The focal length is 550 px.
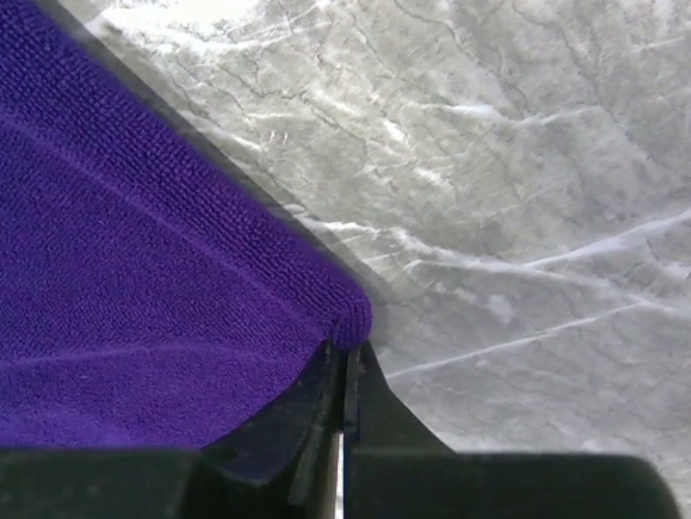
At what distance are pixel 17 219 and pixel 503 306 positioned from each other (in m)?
0.123

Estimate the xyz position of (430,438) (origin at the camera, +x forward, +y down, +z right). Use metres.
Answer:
(0.080, 0.026, 0.013)

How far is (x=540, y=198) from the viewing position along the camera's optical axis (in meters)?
0.118

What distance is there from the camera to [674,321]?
0.423 ft

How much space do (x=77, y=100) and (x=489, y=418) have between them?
5.20 inches

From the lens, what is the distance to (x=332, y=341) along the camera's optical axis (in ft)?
0.459

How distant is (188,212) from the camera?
132 mm

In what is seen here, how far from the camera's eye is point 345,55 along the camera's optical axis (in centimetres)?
10.9

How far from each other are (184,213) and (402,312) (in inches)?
2.31

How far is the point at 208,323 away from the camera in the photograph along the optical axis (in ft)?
0.493

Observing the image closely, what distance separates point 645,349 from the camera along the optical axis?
13.5cm

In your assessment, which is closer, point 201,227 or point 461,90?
point 461,90

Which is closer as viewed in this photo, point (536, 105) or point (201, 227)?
point (536, 105)

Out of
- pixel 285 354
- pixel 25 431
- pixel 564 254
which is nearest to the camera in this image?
pixel 564 254

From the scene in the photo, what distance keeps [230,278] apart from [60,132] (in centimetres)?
5.0

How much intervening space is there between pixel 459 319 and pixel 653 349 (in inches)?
1.95

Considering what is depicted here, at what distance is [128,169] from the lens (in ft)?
0.419

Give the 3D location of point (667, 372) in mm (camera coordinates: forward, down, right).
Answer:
(137, 29, 83)

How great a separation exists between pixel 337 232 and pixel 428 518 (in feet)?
0.338

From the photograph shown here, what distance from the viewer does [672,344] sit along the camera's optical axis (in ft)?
0.434

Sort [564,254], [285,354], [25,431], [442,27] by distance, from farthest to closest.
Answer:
[25,431]
[285,354]
[564,254]
[442,27]

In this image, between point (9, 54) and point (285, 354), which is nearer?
point (9, 54)

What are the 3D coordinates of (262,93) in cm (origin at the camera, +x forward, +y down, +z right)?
(11.6, -3.4, -1.7)
